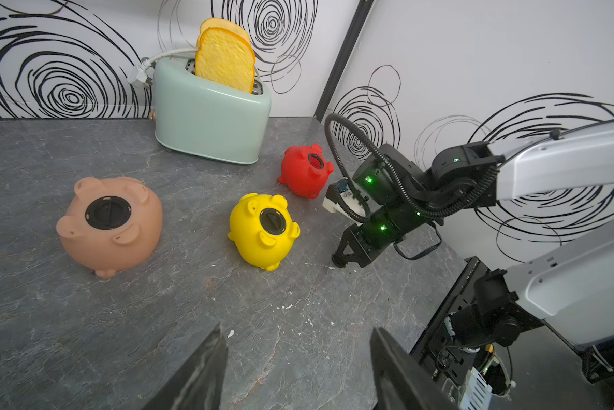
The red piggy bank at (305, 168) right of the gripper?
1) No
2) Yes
2) Yes
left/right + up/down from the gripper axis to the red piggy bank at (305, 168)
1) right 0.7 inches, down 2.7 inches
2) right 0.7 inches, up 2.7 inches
1) right 0.7 inches, down 2.7 inches
